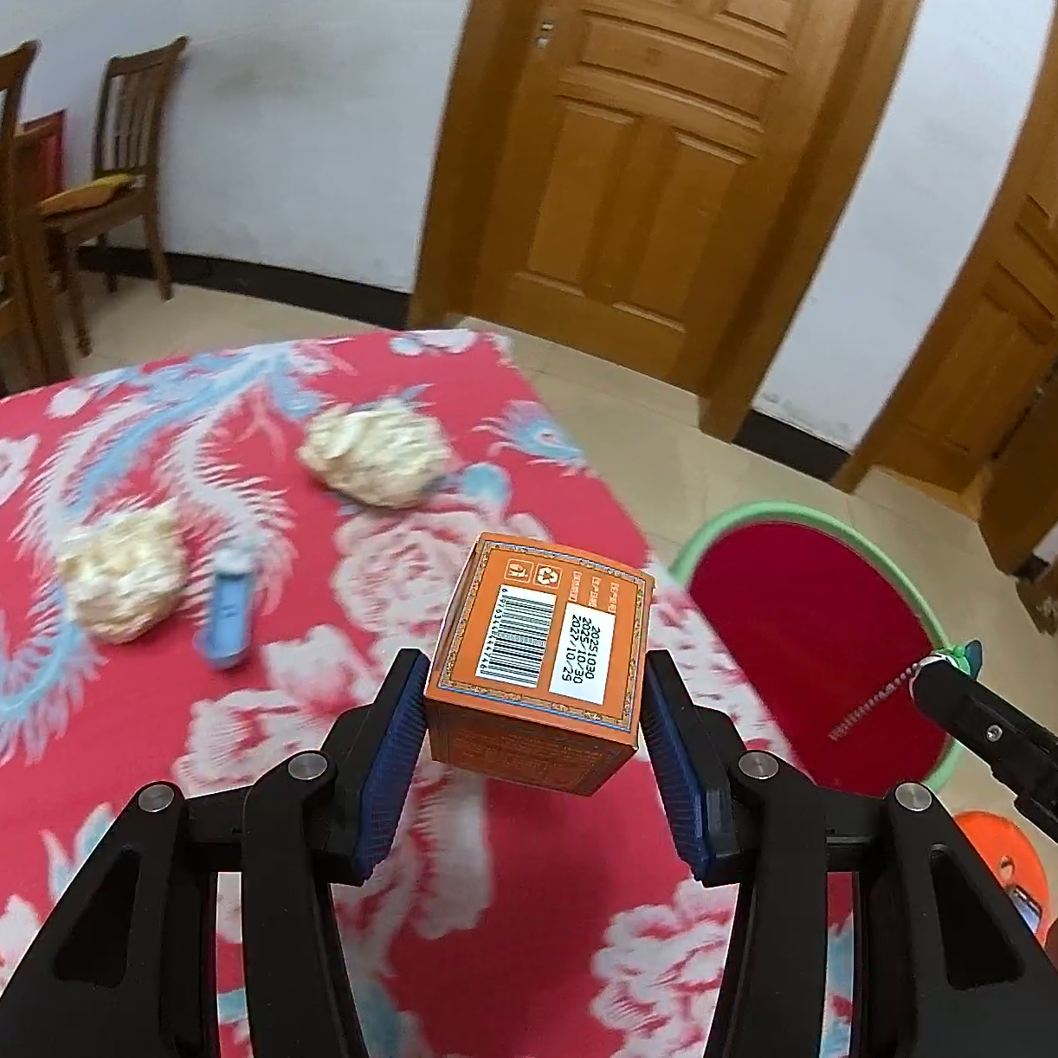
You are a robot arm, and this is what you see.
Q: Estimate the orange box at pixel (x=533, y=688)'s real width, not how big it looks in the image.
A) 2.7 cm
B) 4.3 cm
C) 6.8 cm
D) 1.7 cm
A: B
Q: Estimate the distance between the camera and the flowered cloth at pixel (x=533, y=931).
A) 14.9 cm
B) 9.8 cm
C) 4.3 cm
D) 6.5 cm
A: A
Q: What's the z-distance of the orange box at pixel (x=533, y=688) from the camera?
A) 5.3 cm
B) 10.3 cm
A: B
